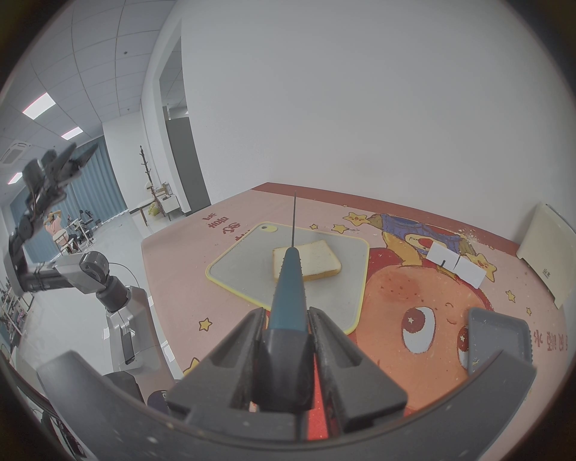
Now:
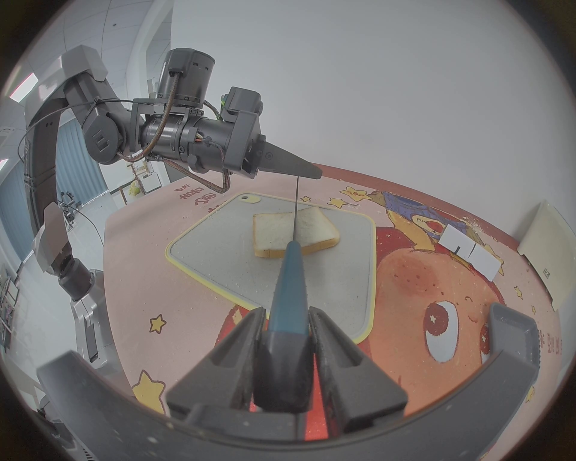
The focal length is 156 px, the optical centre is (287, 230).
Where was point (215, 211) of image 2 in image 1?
[241, 239]
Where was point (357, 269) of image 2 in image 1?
[350, 283]
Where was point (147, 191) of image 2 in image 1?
[166, 212]
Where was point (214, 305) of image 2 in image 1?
[248, 309]
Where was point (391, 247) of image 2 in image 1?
[381, 265]
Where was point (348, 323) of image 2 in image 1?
[340, 320]
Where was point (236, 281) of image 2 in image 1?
[262, 293]
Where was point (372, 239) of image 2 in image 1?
[365, 258]
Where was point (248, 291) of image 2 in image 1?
[271, 300]
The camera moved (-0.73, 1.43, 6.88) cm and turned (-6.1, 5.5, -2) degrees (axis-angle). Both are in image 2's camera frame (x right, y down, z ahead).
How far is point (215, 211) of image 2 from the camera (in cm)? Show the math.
In image 1: (241, 239)
Lens distortion: small
Without the rotation = (241, 239) rotated by (6.1, -5.5, 2) degrees = (224, 220)
Disparity in x = 224 − 215 = 9 px, too small to triangulate
Estimated depth ≈ 25.9 cm
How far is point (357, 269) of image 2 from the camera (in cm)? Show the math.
In image 1: (350, 283)
Lens distortion: small
Without the rotation = (350, 283) rotated by (6.1, -5.5, 2) degrees = (330, 265)
Disparity in x = 330 − 357 = -27 px
Pixels from centre = 330 − 287 = 43 px
Depth = (focal length × move right − pixels from centre × move ahead) ÷ disparity = (156 × (-0.73) − 43 × 6.88) ÷ (-27) = (-113.88 − 295.84) ÷ (-27) = -409.72 ÷ (-27) = 15.2 cm
